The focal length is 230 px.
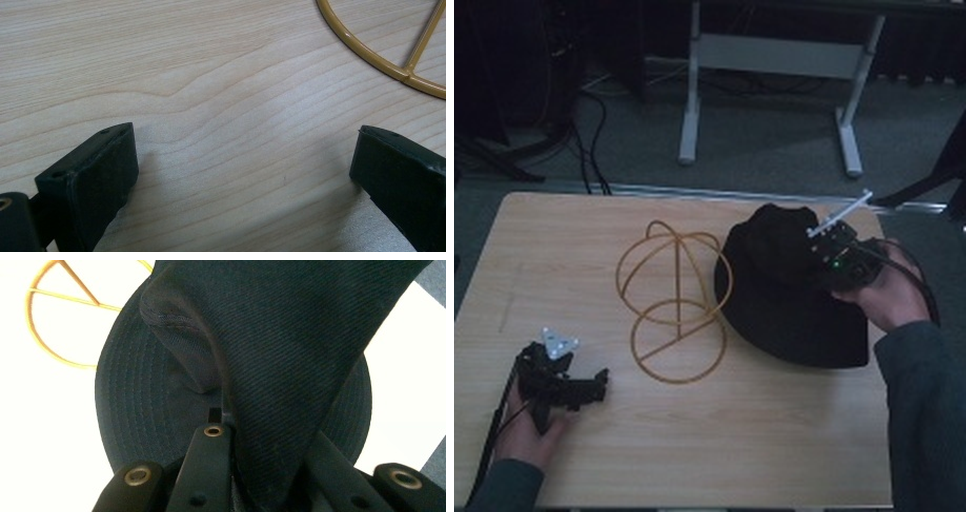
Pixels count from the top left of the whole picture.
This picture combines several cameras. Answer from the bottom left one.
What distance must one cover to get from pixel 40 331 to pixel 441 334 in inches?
20.52

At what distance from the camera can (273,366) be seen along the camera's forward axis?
0.07 m

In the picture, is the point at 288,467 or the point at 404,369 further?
the point at 404,369

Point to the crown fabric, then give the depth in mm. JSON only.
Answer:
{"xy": [295, 354], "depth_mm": 69}

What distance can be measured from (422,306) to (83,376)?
1.503 feet

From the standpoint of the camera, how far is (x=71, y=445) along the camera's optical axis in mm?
248

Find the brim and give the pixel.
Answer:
[137,402]

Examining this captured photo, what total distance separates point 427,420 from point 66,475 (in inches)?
17.27

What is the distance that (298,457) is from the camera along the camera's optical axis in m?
0.07

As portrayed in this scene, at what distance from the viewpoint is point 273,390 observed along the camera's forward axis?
6.9 centimetres

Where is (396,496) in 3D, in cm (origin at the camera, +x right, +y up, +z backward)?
(4.1, -2.6, -5.3)

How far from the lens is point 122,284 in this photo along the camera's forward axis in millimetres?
283

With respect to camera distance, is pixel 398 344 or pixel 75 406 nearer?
pixel 75 406

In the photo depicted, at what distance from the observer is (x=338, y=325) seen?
67 mm

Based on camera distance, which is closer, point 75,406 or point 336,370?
point 336,370

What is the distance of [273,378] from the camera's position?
0.228ft

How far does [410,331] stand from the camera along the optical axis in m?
0.31

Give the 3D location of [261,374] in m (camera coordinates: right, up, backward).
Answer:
(0.012, 0.003, -0.071)

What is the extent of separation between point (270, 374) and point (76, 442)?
258 millimetres
